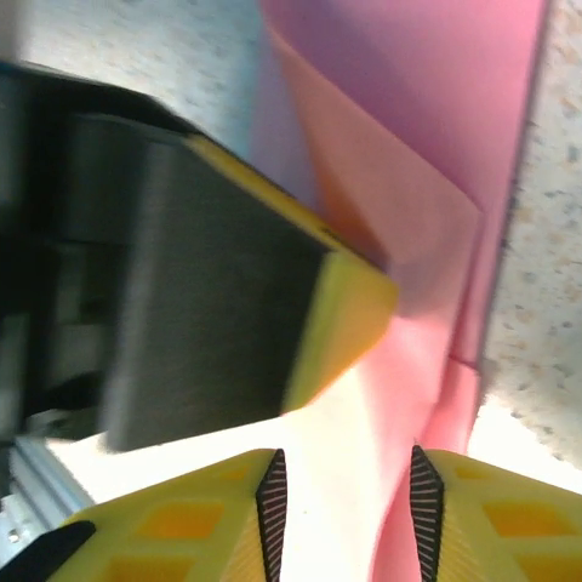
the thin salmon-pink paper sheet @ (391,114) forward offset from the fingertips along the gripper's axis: 7.0 centimeters
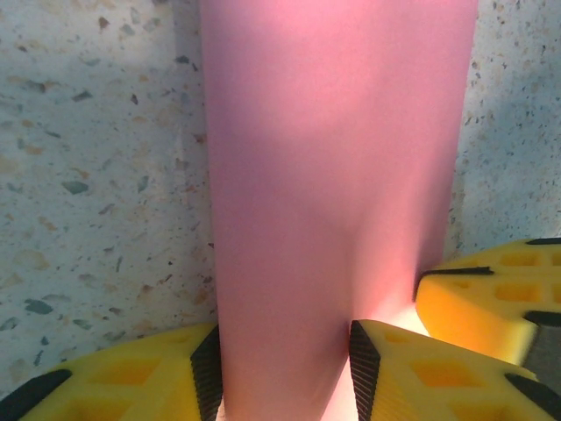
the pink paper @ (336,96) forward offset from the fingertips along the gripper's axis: 1.6 centimeters
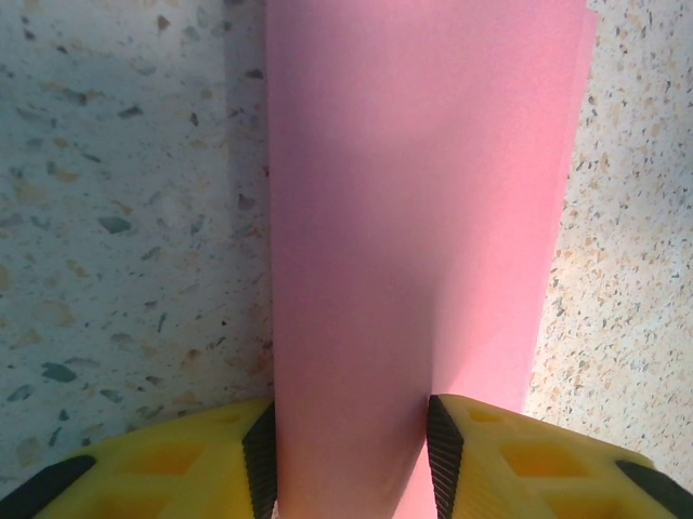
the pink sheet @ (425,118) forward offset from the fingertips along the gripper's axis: 1.6 centimeters
